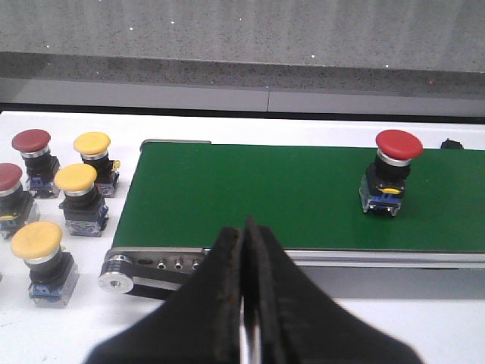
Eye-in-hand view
[request] If my eyes are on the yellow button @ [38, 239] and I'm where the camera is, should I glance left or right to spot the red button @ [398, 144]?
a: right
b: left
[reply] a
[request] Seen from the camera, does reaching the red button @ [398, 144] from its left put the hand between the yellow button @ [38, 239] and the red button @ [398, 144]?
a: no
b: yes
[reply] b
